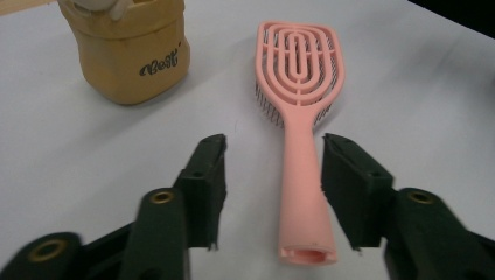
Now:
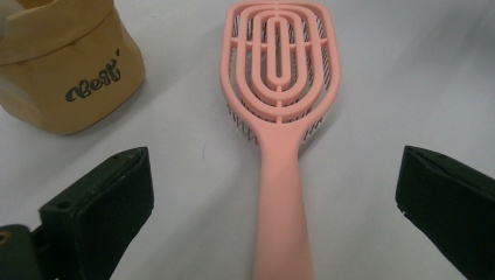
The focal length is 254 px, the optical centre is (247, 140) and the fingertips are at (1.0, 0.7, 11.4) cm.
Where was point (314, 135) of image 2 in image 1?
[322, 123]
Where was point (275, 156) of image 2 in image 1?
[296, 129]
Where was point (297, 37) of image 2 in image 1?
[311, 48]
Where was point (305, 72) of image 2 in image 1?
[318, 72]
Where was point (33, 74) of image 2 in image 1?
[126, 49]
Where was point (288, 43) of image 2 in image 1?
[305, 51]
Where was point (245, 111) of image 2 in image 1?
[274, 95]
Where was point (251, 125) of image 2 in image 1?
[277, 105]
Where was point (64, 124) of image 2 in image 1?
[131, 94]
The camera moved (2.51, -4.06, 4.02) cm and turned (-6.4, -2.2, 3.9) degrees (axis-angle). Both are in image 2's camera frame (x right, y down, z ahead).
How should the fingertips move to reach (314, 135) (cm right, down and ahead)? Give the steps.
In image 1: (322, 123)
Lens distortion: small
With the camera's turn undone = (322, 123) rotated by (6.4, 2.2, -3.9) degrees = (332, 88)
Shift in y = 88 - 135 = -47 px
Pixels from centre = 88 - 140 = -52 px
Depth = (focal length · move down - pixels from centre · move ahead) / shift = (254 · (-4.06) - (-52) · 4.02) / (-47) = (-1031.24 - (-209.04)) / (-47) = -822.2 / (-47) = 17.5 cm
Right of the camera = (x - centre x) · depth / focal length = (314 - 247) · 17.5 / 254 = 4.6 cm
Down from the camera = (y - centre y) · depth / focal length = (135 - 140) · 17.5 / 254 = -0.3 cm
Offset = (right, down, depth) - fingertips = (4.6, -0.3, 17.5) - (1.0, 0.7, 11.4) = (3.6, -1.0, 6.1) cm
Between the fingers? no
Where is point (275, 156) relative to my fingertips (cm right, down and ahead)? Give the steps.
In image 1: (296, 129)
Lens distortion: small
With the camera's turn undone = (296, 129) rotated by (6.4, 2.2, -3.9) degrees = (305, 96)
Shift in y = 96 - 156 = -60 px
Pixels from centre = 96 - 140 = -44 px
Depth = (focal length · move down - pixels from centre · move ahead) / shift = (254 · (-4.06) - (-44) · 4.02) / (-60) = (-1031.24 - (-176.88)) / (-60) = -854.36 / (-60) = 14.2 cm
Right of the camera = (x - centre x) · depth / focal length = (275 - 247) · 14.2 / 254 = 1.6 cm
Down from the camera = (y - centre y) · depth / focal length = (156 - 140) · 14.2 / 254 = 0.9 cm
Offset = (right, down, depth) - fingertips = (1.6, 0.9, 14.2) - (1.0, 0.7, 11.4) = (0.6, 0.2, 2.8) cm
Between the fingers? no
